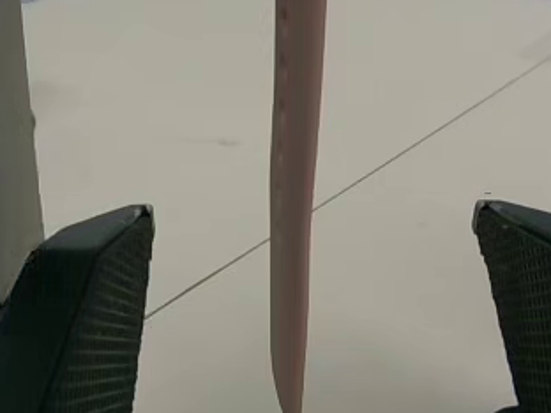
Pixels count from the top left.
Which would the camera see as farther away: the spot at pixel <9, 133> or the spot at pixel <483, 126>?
The spot at pixel <483, 126>
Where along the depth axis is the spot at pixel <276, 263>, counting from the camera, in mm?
~99 mm
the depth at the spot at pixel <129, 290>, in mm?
~87 mm
